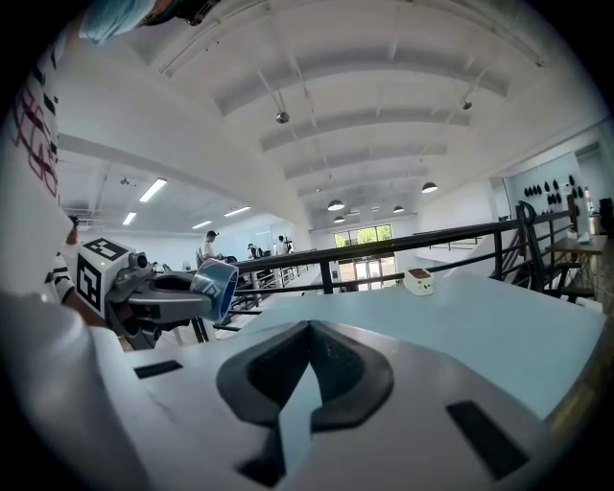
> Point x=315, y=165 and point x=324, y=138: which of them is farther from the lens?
point x=315, y=165
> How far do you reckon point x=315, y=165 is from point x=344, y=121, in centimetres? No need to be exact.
164 cm
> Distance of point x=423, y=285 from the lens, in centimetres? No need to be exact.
54 cm
